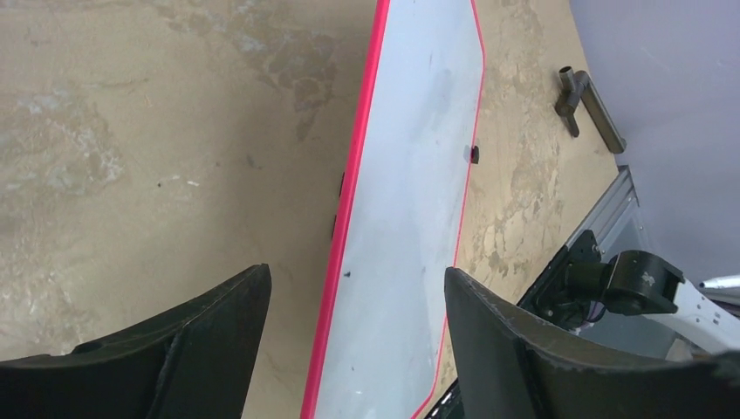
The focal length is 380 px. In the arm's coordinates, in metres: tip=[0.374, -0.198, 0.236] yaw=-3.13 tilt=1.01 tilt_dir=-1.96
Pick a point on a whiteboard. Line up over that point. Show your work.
Whiteboard: at (401, 200)
Spot straight below the gripper: (233, 250)
Offset right in the picture ≈ 0.076 m
Offset up in the picture ≈ 0.038 m
Picture right, in the arm's axes = (cos(yaw), sin(yaw)) = (cos(-3.13), sin(-3.13)) = (-1.000, -0.012)
Picture up, in the arm's axes = (-sin(yaw), cos(yaw)) = (0.012, -1.000)
Move = offset right × picture right + offset up × picture up = 0.076 × (-1.000, -0.012) + 0.038 × (0.012, -1.000) = (-0.076, -0.039) m
Goal = tip + move = (0.374, -0.198) + (-0.076, -0.039) = (0.298, -0.237) m
Distance to move = √((-0.076)² + (-0.039)²) = 0.085 m
Already lined up (within 0.02 m)? 0.085 ≥ 0.02, so no
